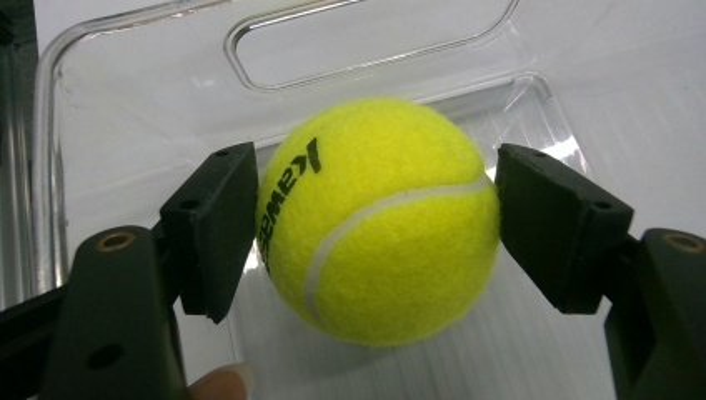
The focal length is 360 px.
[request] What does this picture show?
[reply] A yellow tennis ball sits between two black gripper jaws, with a clear plastic container behind it.
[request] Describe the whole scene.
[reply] Two black gripper jaws are on either side of a bright yellow tennis ball with a pale curved seam and black lettering. A clear plastic container is around and behind the ball, against a pale surface. A fingertip is visible at the bottom edge.
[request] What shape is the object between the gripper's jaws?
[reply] It is round, like a sphere.
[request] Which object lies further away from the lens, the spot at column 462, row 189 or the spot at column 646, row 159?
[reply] the spot at column 646, row 159
